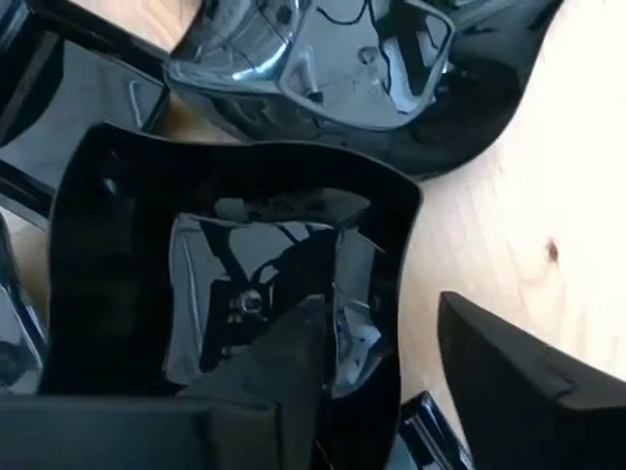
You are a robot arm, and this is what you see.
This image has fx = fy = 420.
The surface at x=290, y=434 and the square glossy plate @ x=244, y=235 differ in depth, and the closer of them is the surface at x=290, y=434.
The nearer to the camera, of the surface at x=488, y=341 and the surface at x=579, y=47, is the surface at x=488, y=341.
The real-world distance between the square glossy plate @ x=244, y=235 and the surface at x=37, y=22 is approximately 4 inches.
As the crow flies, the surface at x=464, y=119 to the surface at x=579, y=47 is 2 inches.
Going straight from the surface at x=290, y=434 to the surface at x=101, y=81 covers 5 inches.
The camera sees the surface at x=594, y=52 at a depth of 5 inches.
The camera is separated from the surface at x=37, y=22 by 5 inches.
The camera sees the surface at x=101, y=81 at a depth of 5 inches.
